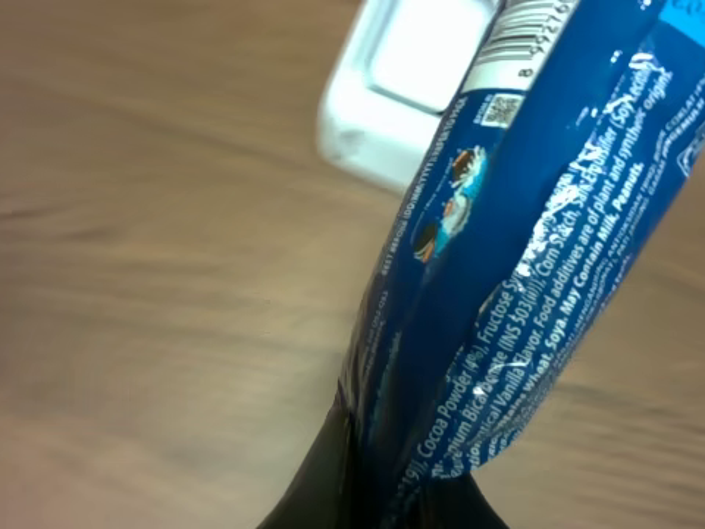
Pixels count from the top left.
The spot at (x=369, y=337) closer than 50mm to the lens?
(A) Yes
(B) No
(B) No
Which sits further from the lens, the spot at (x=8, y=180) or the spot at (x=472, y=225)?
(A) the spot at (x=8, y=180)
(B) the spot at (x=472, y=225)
(A) the spot at (x=8, y=180)
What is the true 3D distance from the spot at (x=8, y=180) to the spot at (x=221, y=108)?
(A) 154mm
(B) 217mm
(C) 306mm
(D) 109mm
(A) 154mm
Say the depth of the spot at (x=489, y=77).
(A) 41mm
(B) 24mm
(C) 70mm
(C) 70mm
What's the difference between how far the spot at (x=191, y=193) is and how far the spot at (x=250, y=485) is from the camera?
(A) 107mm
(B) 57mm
(B) 57mm
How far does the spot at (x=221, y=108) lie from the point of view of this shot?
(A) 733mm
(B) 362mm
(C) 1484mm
(B) 362mm
